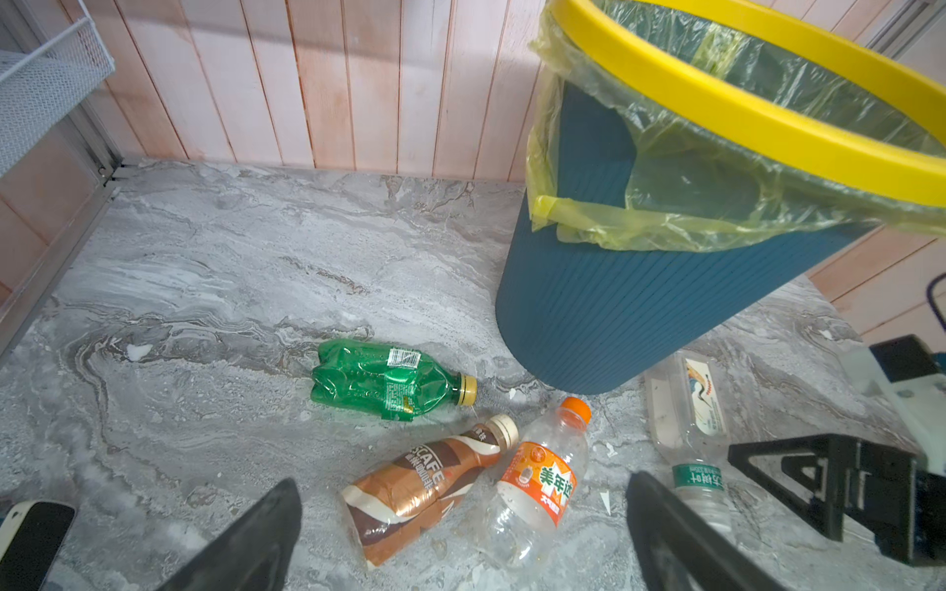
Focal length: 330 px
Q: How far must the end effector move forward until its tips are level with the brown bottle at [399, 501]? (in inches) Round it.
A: 4 inches
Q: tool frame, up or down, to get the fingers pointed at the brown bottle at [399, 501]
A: down
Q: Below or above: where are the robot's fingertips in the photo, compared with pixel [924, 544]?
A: above
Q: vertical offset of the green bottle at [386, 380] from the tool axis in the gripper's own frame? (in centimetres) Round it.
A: down by 12 centimetres
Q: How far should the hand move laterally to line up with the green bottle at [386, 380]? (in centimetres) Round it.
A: left by 7 centimetres
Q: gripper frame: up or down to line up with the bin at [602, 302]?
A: down
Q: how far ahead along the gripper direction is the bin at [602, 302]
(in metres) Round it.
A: 0.17 metres
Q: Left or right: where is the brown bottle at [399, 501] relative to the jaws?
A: left
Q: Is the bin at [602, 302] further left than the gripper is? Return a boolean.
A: false
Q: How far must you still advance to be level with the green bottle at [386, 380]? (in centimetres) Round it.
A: 20 centimetres
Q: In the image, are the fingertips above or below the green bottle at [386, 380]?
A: below
